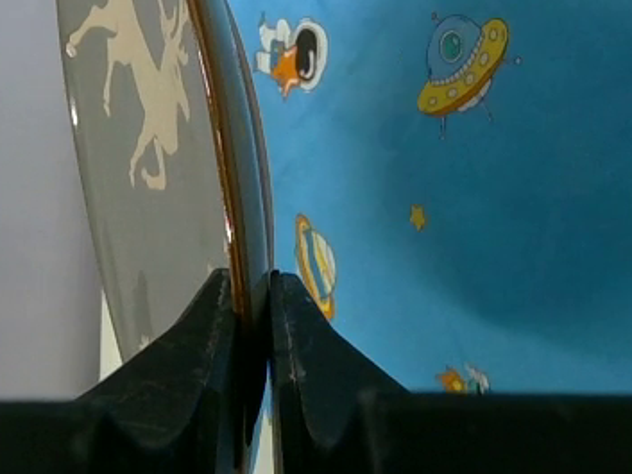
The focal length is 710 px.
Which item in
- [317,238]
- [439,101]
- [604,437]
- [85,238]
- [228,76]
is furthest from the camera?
[85,238]

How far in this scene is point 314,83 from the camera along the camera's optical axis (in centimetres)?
37.0

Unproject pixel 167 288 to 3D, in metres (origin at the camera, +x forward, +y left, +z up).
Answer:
(0.238, 0.051, -0.017)

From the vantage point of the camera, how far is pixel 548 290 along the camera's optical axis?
0.858ft

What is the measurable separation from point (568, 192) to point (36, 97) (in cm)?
56.3

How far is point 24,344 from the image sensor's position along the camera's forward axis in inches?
28.42

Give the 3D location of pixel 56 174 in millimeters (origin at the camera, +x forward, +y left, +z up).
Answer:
(696, 264, 64)

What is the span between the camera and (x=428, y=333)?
31.4 cm

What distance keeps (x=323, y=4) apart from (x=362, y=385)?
0.302 m

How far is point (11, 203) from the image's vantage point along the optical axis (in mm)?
677

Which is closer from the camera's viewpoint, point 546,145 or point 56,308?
point 546,145

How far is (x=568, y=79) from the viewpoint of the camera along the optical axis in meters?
0.247

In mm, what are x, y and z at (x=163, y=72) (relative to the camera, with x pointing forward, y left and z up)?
(195, 43, 47)

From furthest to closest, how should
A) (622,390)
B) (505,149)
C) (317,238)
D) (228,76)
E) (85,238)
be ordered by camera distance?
(85,238), (317,238), (505,149), (622,390), (228,76)

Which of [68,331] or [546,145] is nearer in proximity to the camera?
[546,145]

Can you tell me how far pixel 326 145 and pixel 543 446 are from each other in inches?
13.26

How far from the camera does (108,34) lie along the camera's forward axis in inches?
9.41

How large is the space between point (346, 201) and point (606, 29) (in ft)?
0.502

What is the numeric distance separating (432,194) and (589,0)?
0.100 metres

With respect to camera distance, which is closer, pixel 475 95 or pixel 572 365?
pixel 572 365

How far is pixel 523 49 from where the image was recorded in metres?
0.261

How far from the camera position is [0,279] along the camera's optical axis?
68.9 cm

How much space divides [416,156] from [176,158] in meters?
0.137
